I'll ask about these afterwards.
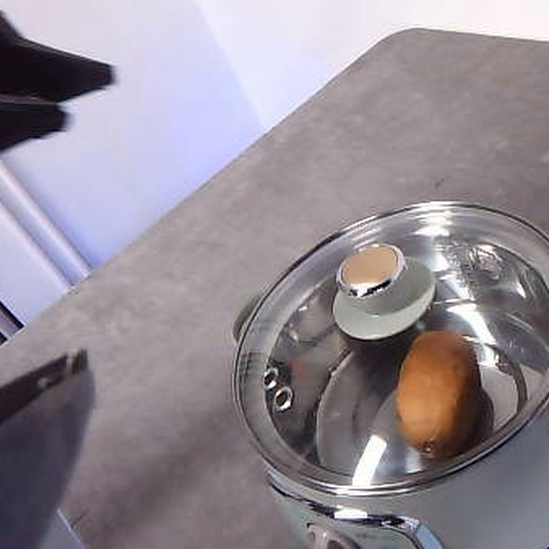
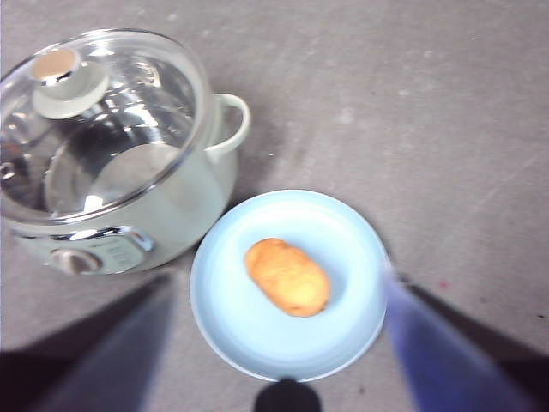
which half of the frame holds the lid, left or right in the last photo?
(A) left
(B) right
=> A
